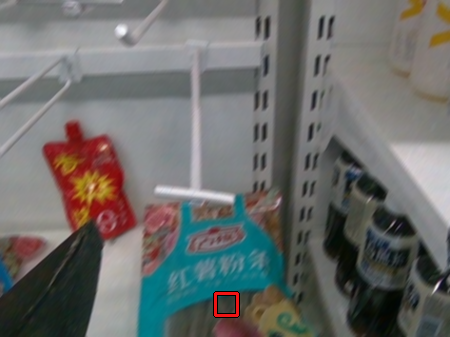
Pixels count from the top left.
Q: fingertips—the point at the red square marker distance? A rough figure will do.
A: 0.37m
